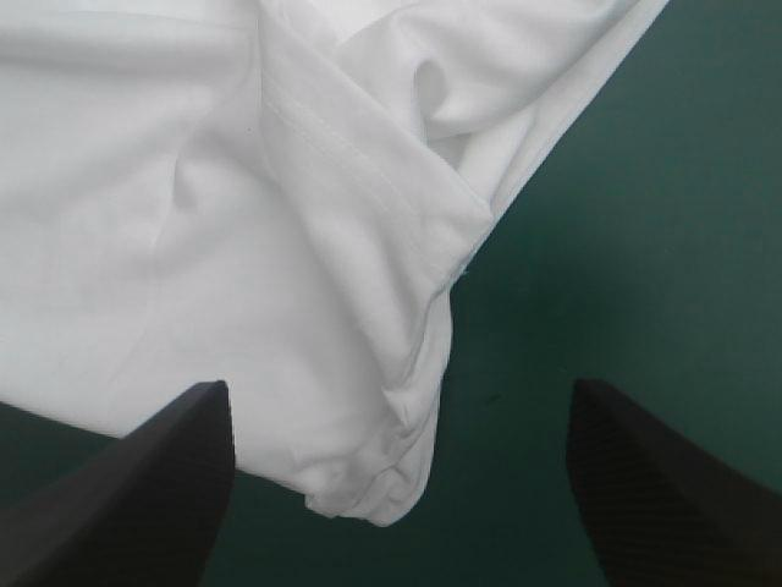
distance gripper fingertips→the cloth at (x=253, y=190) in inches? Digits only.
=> 5.3
